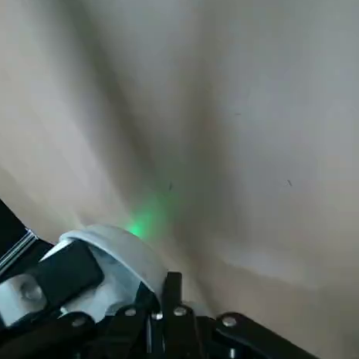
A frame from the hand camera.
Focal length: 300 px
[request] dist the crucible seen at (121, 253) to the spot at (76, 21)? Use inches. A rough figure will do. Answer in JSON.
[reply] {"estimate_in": 13}
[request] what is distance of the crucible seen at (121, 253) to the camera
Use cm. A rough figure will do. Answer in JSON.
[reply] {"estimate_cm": 14}
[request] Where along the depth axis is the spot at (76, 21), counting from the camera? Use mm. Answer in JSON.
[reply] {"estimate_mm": 364}
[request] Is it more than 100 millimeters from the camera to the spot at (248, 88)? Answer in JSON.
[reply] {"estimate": true}
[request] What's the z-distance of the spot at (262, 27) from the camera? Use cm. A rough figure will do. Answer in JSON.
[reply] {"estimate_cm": 26}
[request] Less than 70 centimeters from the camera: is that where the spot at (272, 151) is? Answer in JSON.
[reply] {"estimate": true}
